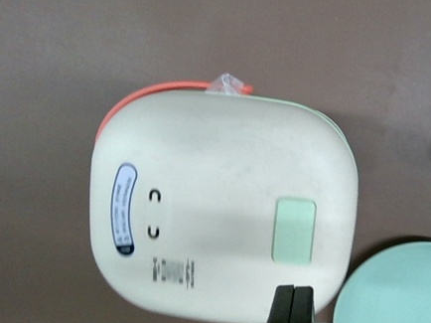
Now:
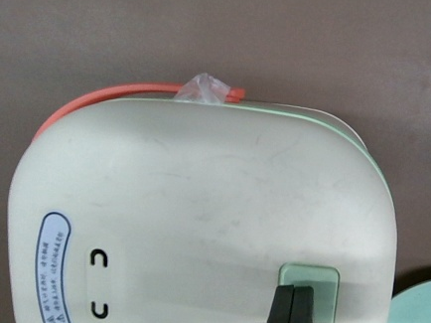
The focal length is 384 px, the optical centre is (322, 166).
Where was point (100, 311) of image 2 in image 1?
[154, 233]
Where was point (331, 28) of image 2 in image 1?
[318, 45]
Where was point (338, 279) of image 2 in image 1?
[314, 209]
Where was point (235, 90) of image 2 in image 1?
[247, 87]
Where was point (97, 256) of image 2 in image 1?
[154, 194]
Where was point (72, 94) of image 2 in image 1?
[112, 96]
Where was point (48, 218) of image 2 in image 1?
[122, 168]
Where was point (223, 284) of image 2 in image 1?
[238, 212]
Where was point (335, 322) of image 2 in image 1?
[313, 239]
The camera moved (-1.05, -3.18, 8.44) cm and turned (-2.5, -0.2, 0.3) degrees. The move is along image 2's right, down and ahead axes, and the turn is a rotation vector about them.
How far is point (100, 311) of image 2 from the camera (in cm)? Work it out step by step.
Same point in image 1: (154, 233)
Lens distortion: small
Corrected for the turn = (154, 233) rotated by (2.5, 0.2, -0.3) degrees = (157, 217)
Disparity in y = 217 − 311 = -94 px
Pixels from centre = 217 − 166 = 51 px
Depth = (focal length × move down − pixels from centre × move ahead) ÷ disparity = (384 × (-3.18) − 51 × 8.44) ÷ (-94) = (-1221.12 − 430.44) ÷ (-94) = -1651.56 ÷ (-94) = 17.6 cm
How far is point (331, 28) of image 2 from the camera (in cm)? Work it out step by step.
Same point in image 1: (318, 45)
Lens distortion: small
Corrected for the turn = (318, 45) rotated by (2.5, 0.2, -0.3) degrees = (319, 26)
Disparity in x = 319 − 331 = -12 px
Pixels from centre = 319 − 322 = -3 px
Depth = (focal length × move right − pixels from centre × move ahead) ÷ disparity = (384 × (-1.05) − (-3) × 8.44) ÷ (-12) = (-403.2 − (-25.32)) ÷ (-12) = -377.88 ÷ (-12) = 31.5 cm
